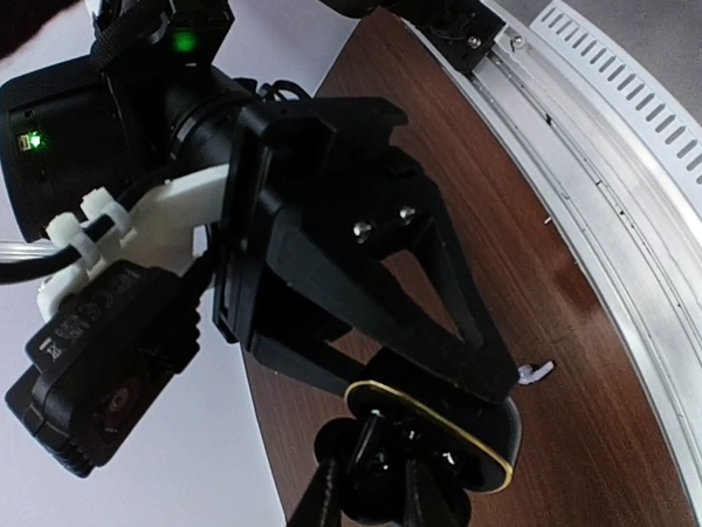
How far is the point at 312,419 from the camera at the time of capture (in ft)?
1.852

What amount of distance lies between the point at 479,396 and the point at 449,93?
0.337 metres

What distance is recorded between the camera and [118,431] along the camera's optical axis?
0.082 meters

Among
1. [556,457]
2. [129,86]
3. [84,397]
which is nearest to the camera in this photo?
[84,397]

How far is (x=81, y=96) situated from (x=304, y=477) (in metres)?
0.625

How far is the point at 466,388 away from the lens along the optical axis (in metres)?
0.103

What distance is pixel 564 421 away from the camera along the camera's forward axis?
0.829 ft

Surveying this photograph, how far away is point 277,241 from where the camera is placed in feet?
0.359

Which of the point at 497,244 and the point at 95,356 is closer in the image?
the point at 95,356

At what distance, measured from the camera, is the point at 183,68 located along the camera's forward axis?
17.0cm

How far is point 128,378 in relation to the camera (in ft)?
0.262

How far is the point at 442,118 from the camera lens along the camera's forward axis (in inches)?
14.56

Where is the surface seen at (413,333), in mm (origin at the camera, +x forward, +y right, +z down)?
(103, 17, 18)

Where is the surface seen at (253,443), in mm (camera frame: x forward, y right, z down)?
(747, -207, 372)

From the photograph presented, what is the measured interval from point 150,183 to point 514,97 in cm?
30.0

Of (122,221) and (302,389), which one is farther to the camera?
(302,389)

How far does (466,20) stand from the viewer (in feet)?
1.055

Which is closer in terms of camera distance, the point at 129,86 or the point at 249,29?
the point at 129,86

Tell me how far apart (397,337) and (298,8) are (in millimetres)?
585

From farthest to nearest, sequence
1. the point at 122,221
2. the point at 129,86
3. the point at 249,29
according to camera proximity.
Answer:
the point at 249,29, the point at 129,86, the point at 122,221

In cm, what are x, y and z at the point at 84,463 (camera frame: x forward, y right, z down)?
(7.0, -6.3, 4.6)

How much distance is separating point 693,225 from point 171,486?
0.845 meters

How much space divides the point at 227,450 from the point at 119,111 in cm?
74.5
